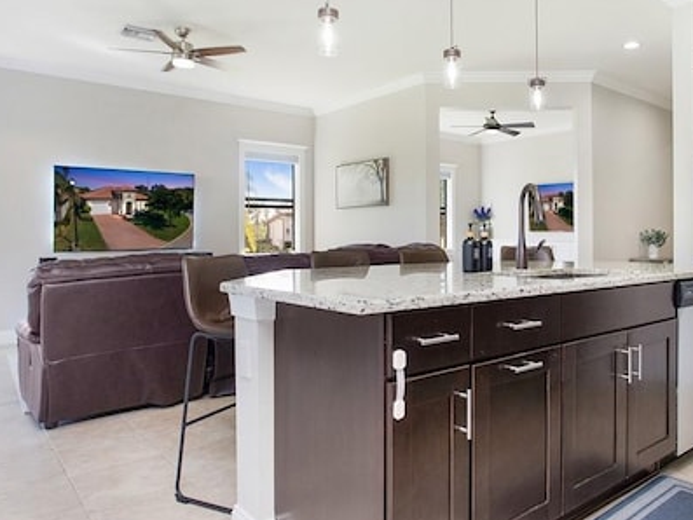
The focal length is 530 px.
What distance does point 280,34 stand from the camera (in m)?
4.76

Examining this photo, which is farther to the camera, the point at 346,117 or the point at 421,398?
the point at 346,117

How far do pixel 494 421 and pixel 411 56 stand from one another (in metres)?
4.39

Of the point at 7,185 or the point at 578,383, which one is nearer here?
the point at 578,383

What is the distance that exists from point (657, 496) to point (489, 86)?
182 inches

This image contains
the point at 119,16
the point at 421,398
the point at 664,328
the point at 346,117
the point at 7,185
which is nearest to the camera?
the point at 421,398

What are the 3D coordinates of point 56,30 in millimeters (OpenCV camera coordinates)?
(-2482, -1993, 4825)

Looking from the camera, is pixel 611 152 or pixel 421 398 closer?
pixel 421 398

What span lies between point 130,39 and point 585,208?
481 cm

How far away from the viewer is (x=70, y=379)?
10.6ft

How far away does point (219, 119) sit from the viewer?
22.6 feet

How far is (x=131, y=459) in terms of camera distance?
2743mm

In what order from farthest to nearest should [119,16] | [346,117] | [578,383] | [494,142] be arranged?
[494,142] → [346,117] → [119,16] → [578,383]

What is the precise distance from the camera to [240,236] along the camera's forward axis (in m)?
7.12

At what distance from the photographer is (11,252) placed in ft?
18.7

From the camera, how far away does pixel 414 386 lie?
138 centimetres

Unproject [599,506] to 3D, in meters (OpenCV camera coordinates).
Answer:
(0.98, 0.95, 2.00)

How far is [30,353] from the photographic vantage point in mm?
3409

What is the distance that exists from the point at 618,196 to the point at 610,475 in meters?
4.62

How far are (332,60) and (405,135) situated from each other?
1164mm

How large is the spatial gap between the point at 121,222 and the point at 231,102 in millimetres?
2047

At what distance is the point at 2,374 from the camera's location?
4.52 metres

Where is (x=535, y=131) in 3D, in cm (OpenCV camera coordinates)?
(318, -216, 861)
